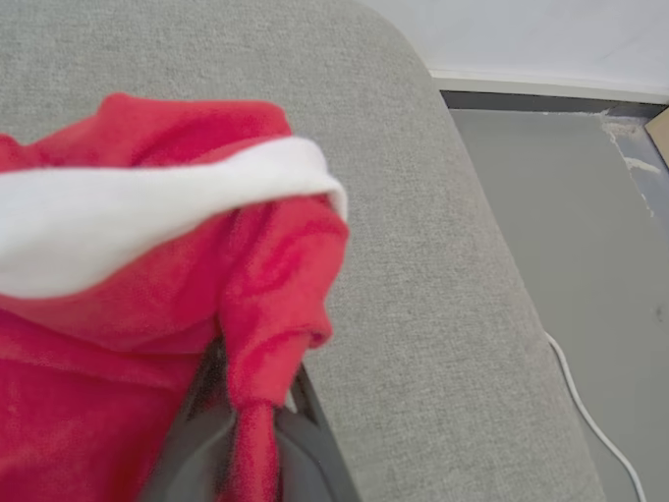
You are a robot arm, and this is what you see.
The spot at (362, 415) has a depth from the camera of 16.8cm.
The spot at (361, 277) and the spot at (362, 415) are 5.5cm apart.
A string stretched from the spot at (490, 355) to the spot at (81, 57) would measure 21.5cm.
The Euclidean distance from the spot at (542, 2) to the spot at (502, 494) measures 58.1cm.
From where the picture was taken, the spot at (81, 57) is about 20.9cm away.
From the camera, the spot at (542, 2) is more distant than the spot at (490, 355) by 40.3cm.
